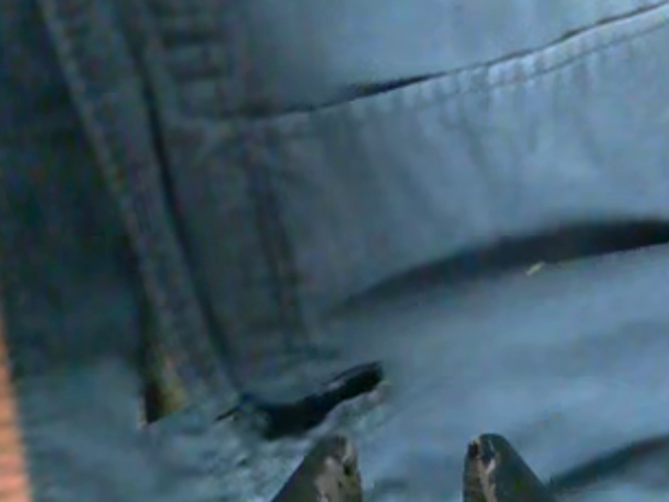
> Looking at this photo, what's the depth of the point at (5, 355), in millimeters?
It's 160 mm away.
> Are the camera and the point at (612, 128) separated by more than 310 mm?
no
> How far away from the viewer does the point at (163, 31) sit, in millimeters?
It's roughly 179 mm from the lens.
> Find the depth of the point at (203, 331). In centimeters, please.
17.2 cm or so.
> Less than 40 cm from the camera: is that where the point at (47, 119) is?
yes
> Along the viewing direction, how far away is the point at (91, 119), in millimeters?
Depth: 171 mm.
